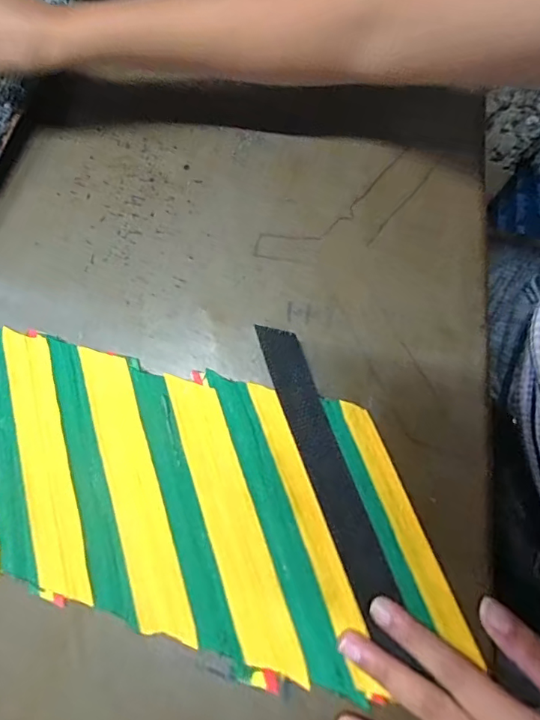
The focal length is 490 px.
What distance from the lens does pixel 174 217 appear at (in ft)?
1.21

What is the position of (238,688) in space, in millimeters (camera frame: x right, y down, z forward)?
(-21, 165, 311)

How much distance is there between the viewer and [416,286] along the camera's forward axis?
14.14 inches

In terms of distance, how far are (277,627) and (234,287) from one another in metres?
0.20

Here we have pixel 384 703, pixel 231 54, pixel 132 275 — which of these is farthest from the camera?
pixel 132 275

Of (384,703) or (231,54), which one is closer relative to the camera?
(231,54)

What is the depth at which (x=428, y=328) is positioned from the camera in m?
0.35

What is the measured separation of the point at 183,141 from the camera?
381 mm

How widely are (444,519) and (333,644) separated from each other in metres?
0.09

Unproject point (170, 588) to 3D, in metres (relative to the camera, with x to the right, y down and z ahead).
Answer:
(-0.061, 0.122, 0.316)

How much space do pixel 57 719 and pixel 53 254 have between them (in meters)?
0.28

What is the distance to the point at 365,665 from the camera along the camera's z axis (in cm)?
30.6

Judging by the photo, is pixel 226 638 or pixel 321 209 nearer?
pixel 226 638

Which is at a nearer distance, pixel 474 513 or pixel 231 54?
pixel 231 54

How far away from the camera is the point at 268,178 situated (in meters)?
0.37

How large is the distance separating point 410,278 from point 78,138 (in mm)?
303

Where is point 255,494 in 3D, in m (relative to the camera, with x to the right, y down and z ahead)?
(-0.012, 0.074, 0.330)

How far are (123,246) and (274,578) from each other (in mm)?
244

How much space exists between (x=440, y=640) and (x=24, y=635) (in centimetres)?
23.0

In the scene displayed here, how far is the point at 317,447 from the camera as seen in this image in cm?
33.5

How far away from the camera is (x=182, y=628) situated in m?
0.31

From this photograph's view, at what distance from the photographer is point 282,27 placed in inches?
10.46

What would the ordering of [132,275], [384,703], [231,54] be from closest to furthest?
[231,54], [384,703], [132,275]
